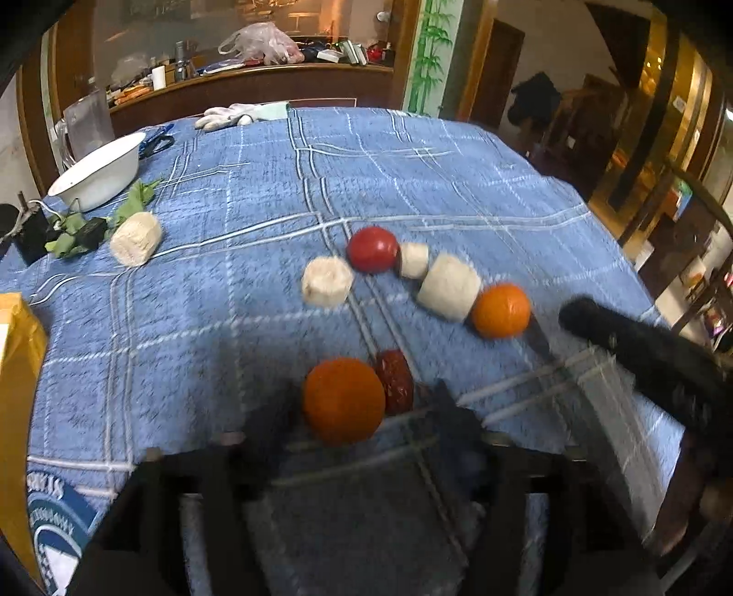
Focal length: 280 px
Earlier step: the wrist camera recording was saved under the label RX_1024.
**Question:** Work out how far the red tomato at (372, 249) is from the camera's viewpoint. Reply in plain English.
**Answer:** I'd estimate 15.6 centimeters.

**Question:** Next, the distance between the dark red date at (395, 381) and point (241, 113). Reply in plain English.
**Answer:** About 43.1 centimeters, straight-line.

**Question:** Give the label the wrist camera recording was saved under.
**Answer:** The recording was saved under the label RX_1024.

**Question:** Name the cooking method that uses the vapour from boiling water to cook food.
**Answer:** Steaming

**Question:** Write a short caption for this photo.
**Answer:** Gripper over small foods on a blue tablecloth

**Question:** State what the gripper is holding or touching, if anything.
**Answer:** A round orange fruit and a wrinkled dark red item sit between the gripper's jaws, though it isn't clear whether the jaws are touching them.

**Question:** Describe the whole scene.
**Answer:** A table covered with a blue cloth patterned with pale lines holds several small food-like items, including orange and red round ones and some pale chunky pieces. Dark gripper jaws reach in from the bottom edge, and a white bowl and some green leaves are on the left. Behind the table is a cluttered wooden counter with a plastic bag on it, in an indoor room.

